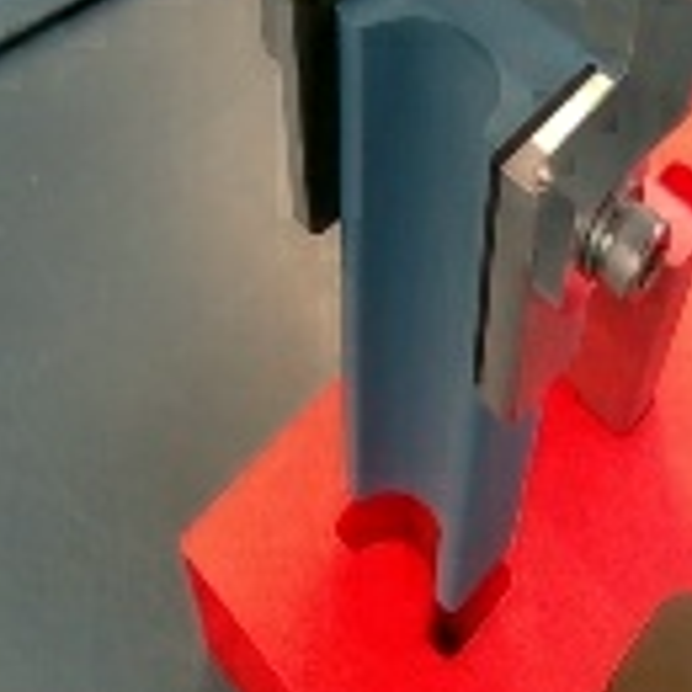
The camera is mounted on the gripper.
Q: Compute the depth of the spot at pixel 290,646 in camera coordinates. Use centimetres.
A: around 20.1 centimetres
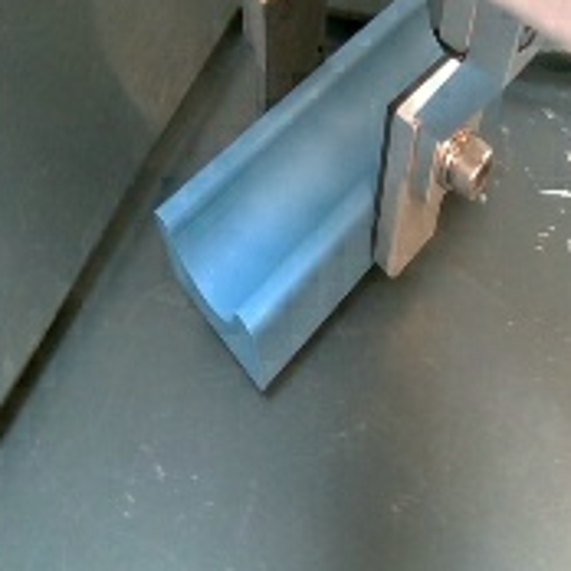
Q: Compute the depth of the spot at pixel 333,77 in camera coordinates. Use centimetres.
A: around 15.4 centimetres
